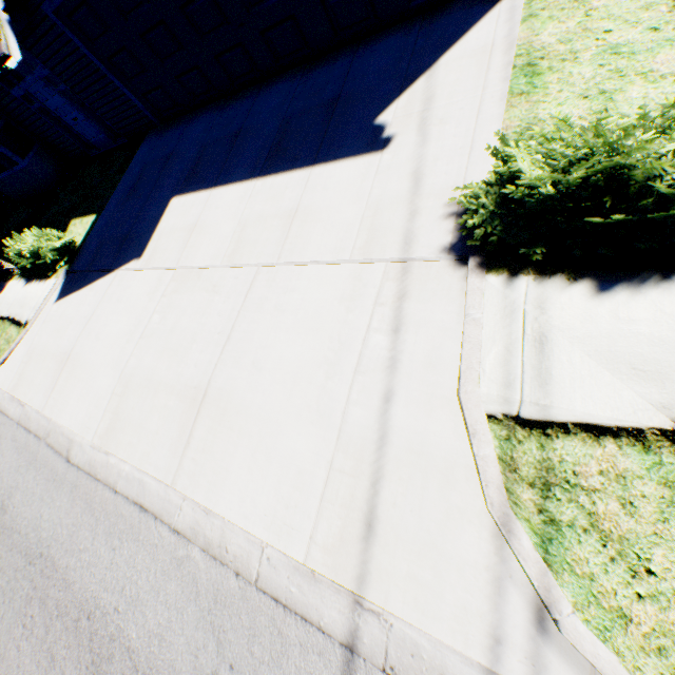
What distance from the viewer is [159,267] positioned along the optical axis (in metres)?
6.58

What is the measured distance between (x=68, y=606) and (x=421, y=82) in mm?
8649

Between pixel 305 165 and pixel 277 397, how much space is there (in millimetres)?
3982

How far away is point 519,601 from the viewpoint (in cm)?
234

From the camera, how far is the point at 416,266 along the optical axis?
3848 mm

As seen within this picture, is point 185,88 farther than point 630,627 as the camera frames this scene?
Yes

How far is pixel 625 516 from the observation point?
2.21 meters

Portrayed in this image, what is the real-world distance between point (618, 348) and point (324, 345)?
2.68 meters

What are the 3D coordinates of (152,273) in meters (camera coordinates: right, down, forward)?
(-3.64, -1.25, 6.64)

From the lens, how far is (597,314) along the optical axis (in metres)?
2.74

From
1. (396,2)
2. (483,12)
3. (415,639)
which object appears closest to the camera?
(415,639)

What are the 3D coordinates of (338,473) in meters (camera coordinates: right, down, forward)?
(0.01, 1.32, 3.28)

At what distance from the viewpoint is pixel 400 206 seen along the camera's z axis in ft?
14.2

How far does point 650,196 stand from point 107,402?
7143 mm

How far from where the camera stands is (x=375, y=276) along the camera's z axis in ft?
13.3

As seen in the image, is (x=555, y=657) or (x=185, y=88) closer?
(x=555, y=657)

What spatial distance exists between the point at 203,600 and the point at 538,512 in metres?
3.30

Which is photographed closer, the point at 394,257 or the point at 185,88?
the point at 394,257

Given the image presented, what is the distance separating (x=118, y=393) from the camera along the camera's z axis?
5449 millimetres

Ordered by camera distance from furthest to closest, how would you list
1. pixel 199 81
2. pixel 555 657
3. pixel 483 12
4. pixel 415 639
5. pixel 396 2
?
1. pixel 199 81
2. pixel 396 2
3. pixel 483 12
4. pixel 415 639
5. pixel 555 657

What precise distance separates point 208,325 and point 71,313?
467 cm

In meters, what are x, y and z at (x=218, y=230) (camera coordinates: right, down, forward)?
(-2.15, -1.94, 6.12)

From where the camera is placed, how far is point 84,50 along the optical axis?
8.21 m
